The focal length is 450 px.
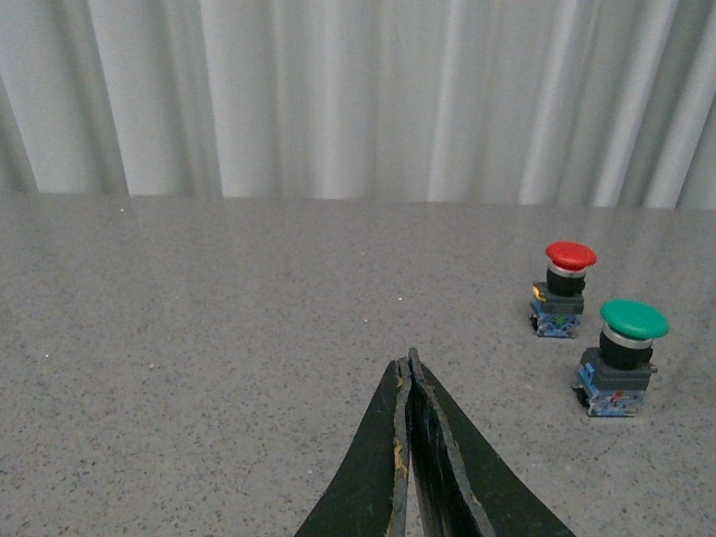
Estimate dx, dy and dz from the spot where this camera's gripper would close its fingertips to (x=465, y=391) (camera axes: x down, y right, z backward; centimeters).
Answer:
(6.1, 6.8, -21.7)

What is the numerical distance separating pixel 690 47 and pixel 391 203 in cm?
44.7

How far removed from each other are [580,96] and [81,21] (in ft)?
2.281

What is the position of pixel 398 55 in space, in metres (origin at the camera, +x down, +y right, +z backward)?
(-0.300, 0.056, -0.608)

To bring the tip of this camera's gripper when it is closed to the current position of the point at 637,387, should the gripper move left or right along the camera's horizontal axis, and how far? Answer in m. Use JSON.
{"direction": "right", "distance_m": 0.170}

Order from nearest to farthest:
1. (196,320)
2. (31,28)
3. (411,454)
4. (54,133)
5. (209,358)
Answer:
(411,454) → (209,358) → (196,320) → (31,28) → (54,133)

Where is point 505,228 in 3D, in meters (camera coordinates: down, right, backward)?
(-0.061, 0.195, -0.590)

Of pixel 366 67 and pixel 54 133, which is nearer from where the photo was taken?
pixel 366 67

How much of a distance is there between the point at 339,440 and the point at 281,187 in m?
0.506

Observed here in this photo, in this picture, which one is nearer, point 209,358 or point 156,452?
point 156,452

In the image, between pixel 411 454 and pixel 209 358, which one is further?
pixel 209 358

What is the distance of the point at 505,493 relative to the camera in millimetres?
62

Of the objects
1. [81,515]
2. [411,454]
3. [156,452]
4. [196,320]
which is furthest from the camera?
[196,320]

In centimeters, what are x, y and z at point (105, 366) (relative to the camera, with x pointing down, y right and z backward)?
(6.9, -19.1, -33.6)

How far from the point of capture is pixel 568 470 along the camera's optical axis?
0.260 meters

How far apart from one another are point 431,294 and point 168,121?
49.0 cm

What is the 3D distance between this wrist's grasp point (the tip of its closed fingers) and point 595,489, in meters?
0.218

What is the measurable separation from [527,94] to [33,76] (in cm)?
69.5

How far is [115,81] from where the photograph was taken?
0.617 m

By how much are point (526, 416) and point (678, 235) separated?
1.449 feet

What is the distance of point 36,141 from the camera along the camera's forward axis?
2.159 feet

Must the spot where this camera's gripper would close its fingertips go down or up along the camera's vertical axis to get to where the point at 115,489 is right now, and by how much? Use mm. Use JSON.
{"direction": "down", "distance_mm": 97}

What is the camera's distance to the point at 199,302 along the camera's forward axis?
41.8cm

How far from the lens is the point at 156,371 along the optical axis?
0.331 meters

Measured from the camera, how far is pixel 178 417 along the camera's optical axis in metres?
0.292

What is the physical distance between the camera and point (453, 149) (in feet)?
2.146

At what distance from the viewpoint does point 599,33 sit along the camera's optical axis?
0.589 metres
